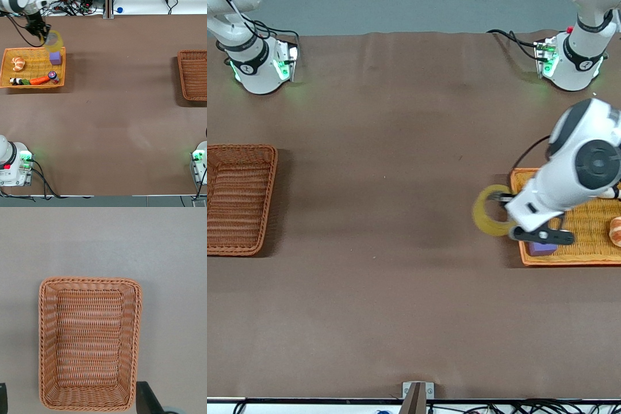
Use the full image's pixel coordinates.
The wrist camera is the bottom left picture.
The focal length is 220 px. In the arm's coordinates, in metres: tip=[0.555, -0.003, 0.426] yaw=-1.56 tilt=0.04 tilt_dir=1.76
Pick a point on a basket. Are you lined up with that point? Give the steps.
Basket: at (87, 345)
Going straight down, the gripper lands at: (86, 309)
Error right in the picture ≈ 0.002 m
Error up in the picture ≈ -0.098 m
Picture right, in the arm's axes = (cos(yaw), sin(yaw)) = (cos(-1.56), sin(-1.56)) = (0.011, -1.000)
Picture up, in the arm's axes = (-sin(yaw), cos(yaw)) = (1.000, 0.011)
Move = error right × picture right + error up × picture up = 0.002 × (0.011, -1.000) + (-0.098) × (1.000, 0.011) = (-0.098, -0.003) m
Goal = tip + move = (0.555, -0.003) + (-0.098, -0.003) = (0.457, -0.006) m
Length of the move = √((-0.098)² + (-0.003)²) = 0.098 m
Lined up (within 0.02 m)? 0.098 ≥ 0.02, so no
